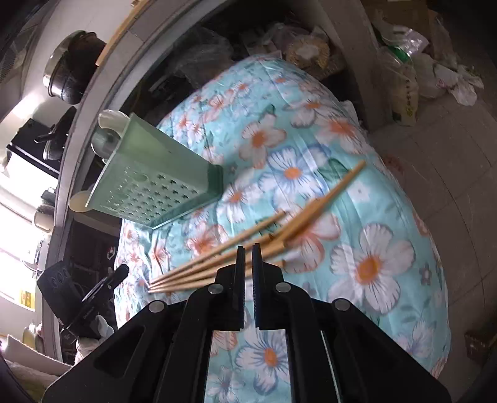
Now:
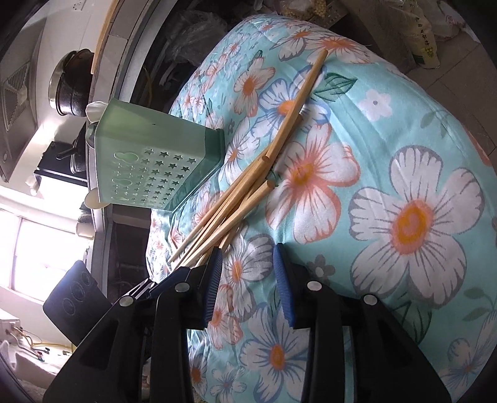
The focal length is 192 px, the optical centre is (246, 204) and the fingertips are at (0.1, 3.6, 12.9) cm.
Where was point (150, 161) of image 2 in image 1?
[156, 185]
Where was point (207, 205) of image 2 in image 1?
[204, 234]
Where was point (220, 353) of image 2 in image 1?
[215, 359]
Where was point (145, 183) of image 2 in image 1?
[141, 201]
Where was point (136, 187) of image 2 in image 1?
[130, 202]
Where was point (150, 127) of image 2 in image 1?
[166, 154]
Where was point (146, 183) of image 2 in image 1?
[142, 201]
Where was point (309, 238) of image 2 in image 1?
[298, 270]
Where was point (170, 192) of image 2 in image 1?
[160, 212]
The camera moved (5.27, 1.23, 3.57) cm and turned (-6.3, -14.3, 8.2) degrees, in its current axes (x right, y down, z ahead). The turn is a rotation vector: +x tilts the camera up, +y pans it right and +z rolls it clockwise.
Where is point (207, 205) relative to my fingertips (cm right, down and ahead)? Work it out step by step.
In image 1: (204, 234)
Lens distortion: small
With the camera's turn undone = (204, 234) rotated by (6.3, 14.3, -8.2) degrees = (256, 214)
Shift in x = 256 - 207 = 49 px
Pixels from centre = 256 - 246 = 10 px
Depth = (focal length · move right - pixels from centre · move ahead) / shift = (192 · 5.27 - 10 · 3.57) / 49 = (1011.84 - 35.7) / 49 = 976.14 / 49 = 19.9 cm
Right of the camera = (x - centre x) · depth / focal length = (207 - 246) · 19.9 / 192 = -4.0 cm
Down from the camera = (y - centre y) · depth / focal length = (205 - 204) · 19.9 / 192 = 0.1 cm
Offset = (right, down, depth) - fingertips = (-4.0, 0.1, 19.9) - (0.1, 3.6, 12.9) = (-4.1, -3.5, 7.0) cm
Is that point where the fingertips would close? no
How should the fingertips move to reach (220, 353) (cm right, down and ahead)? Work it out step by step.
In image 1: (215, 359)
Lens distortion: large, but it mostly cancels out here
With the camera's turn undone = (215, 359) rotated by (6.3, 14.3, -8.2) degrees = (283, 327)
Shift in x = 283 - 220 = 63 px
Pixels from centre = 283 - 246 = 37 px
Depth = (focal length · move right - pixels from centre · move ahead) / shift = (192 · 5.27 - 37 · 3.57) / 63 = (1011.84 - 132.09) / 63 = 879.75 / 63 = 14.0 cm
Right of the camera ≈ -2.5 cm
Down from the camera ≈ 14.2 cm
Offset = (right, down, depth) - fingertips = (-2.5, 14.2, 14.0) - (0.1, 3.6, 12.9) = (-2.6, 10.6, 1.1) cm
Is that point where the fingertips would close? no
